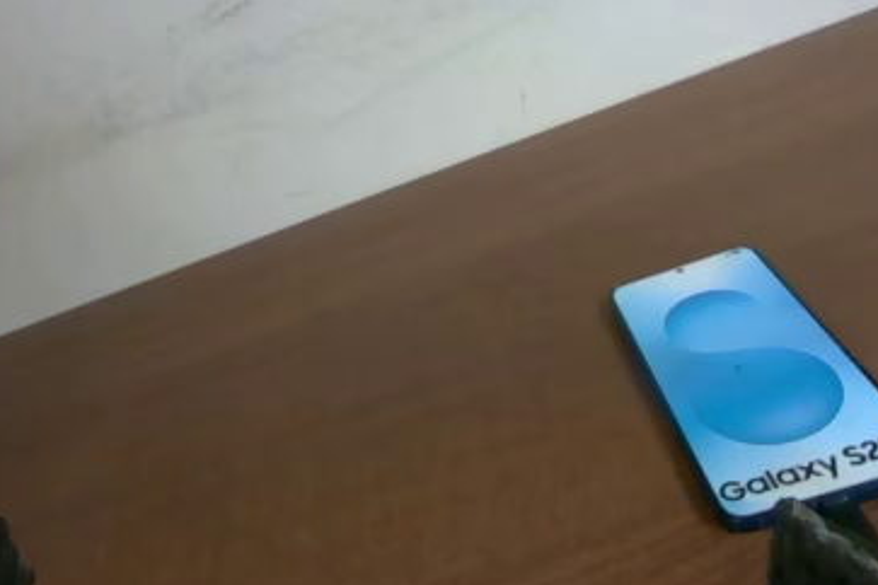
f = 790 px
Width-wise, the phone comes in at 75 mm.
